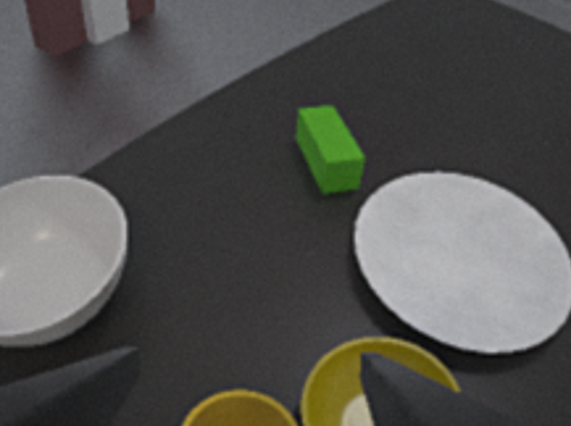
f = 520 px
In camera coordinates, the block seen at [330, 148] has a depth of 0.506 meters.
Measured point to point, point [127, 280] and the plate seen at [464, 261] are 0.300 meters apart.
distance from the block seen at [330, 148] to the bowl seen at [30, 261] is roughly 0.301 meters
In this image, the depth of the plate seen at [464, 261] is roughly 0.458 meters.
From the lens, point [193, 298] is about 0.418 meters away.
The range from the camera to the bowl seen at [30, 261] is 0.429 meters.
